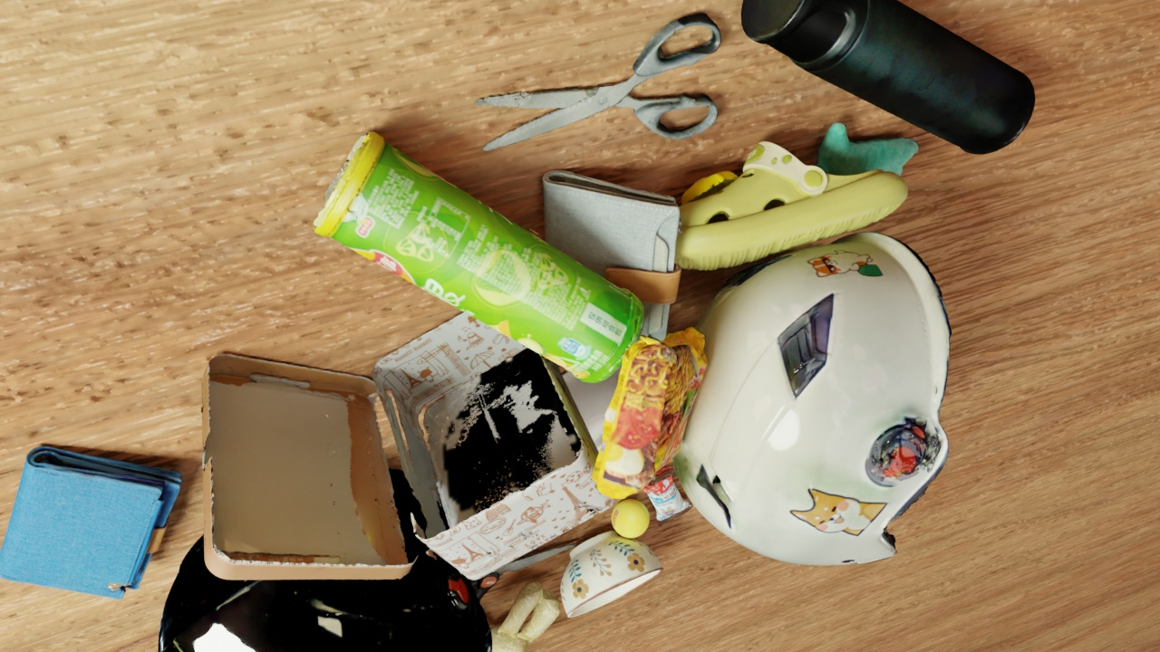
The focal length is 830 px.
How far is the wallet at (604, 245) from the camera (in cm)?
60.9
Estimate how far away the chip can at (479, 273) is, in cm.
54.3
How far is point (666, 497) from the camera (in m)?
0.88
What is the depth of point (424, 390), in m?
0.53
